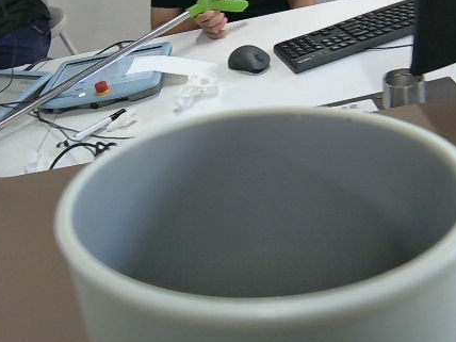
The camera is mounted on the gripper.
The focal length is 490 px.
Measured side to side, is the cup located at <402, 86> larger than 3 inches? Write 1 for yes and 0 for no. 0
How far away does the cup located at <402, 86> sit from the point where this was shot? Roughly is fine. 27 inches.
